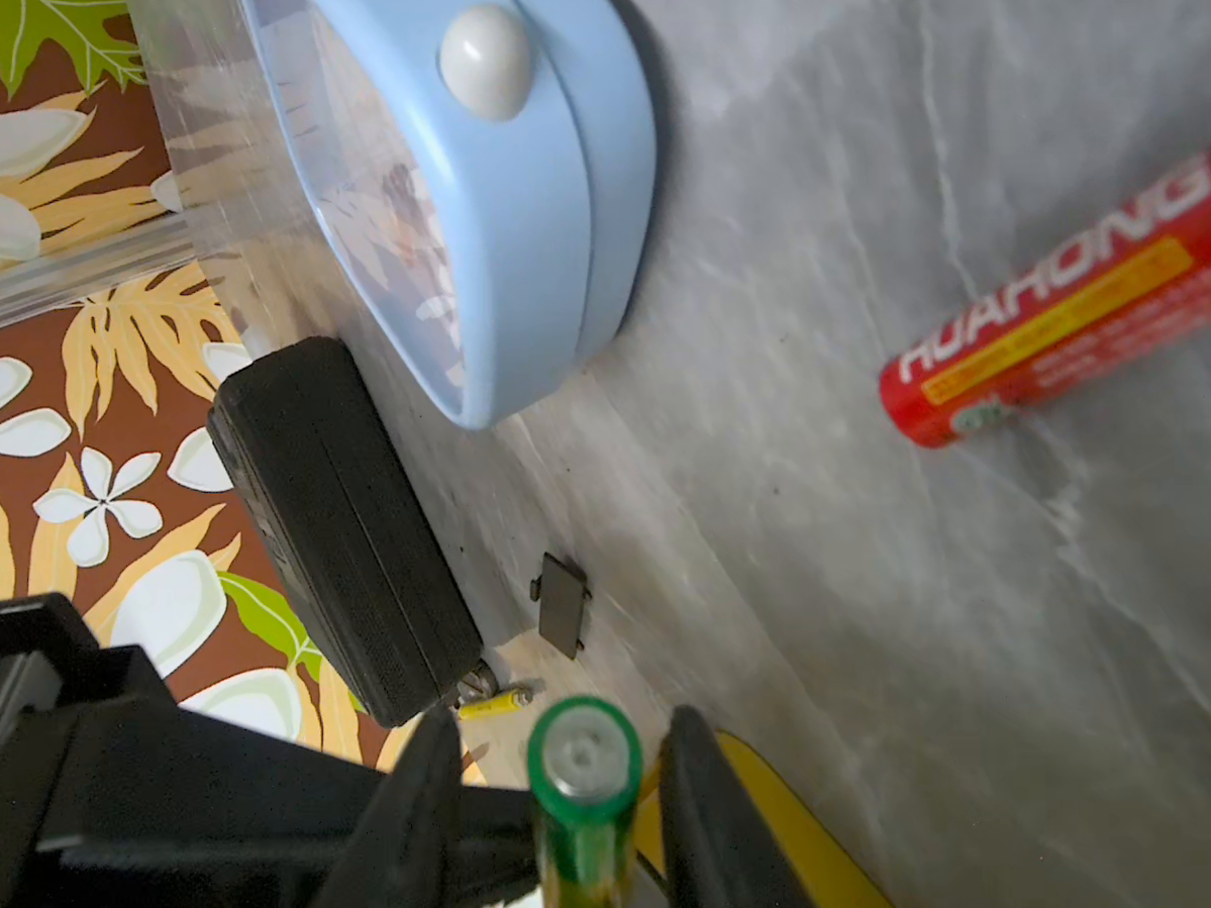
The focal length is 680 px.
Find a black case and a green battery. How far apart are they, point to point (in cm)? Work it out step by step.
Black case: at (301, 441), depth ≈ 33.3 cm
Green battery: at (584, 748), depth ≈ 8.0 cm
Difference in the image plane ≈ 12.8 cm
Depth difference = 33.3 - 8.0 = 25.3 cm
Total distance = √(difference in the image plane² + depth difference²) = √(12.8² + 25.3²) = 28.4 cm
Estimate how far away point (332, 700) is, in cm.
56.9
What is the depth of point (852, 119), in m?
0.096
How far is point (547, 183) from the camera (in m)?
0.099
